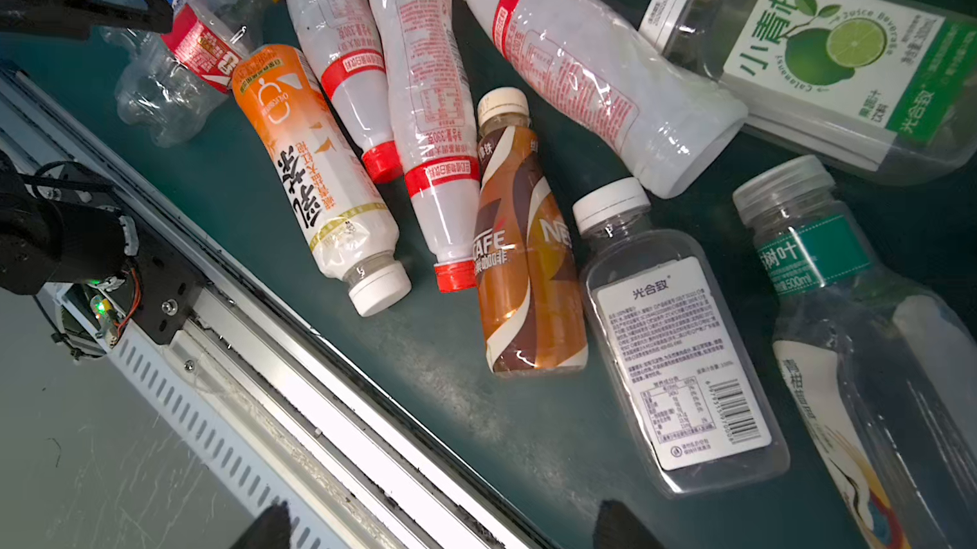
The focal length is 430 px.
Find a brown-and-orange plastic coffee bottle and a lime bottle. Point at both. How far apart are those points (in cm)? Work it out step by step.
Brown-and-orange plastic coffee bottle: at (524, 252), depth ≈ 23.7 cm
Lime bottle: at (876, 80), depth ≈ 20.3 cm
Offset in the image plane ≈ 17.4 cm
Depth offset = 23.7 − 20.3 = 3.4 cm
Distance = √(offset in the image plane² + depth offset²) = √(17.4² + 3.4²) = 17.7 cm
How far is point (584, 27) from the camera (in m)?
0.234
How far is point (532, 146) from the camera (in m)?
0.267
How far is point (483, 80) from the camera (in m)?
0.308
